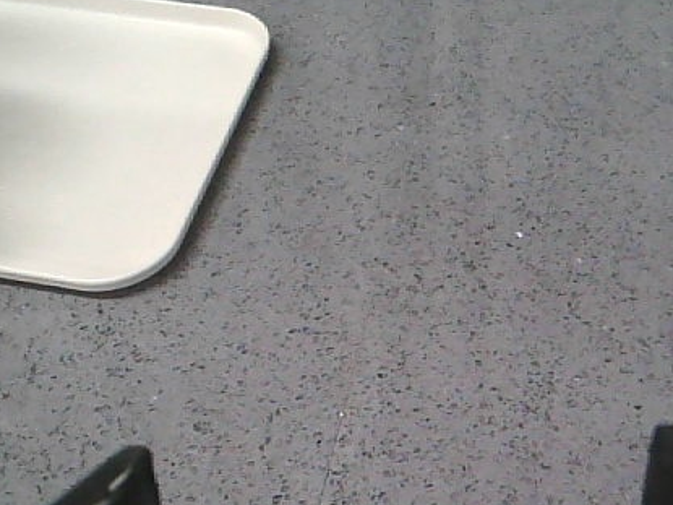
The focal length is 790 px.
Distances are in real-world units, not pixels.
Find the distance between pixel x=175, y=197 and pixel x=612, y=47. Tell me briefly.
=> Best guess: 27.8 centimetres.
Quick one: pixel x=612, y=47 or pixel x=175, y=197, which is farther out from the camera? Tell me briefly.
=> The more distant is pixel x=612, y=47.
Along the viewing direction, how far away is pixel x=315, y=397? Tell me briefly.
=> That's 33.1 centimetres.
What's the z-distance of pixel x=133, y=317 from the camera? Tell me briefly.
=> I'd estimate 36.6 centimetres.
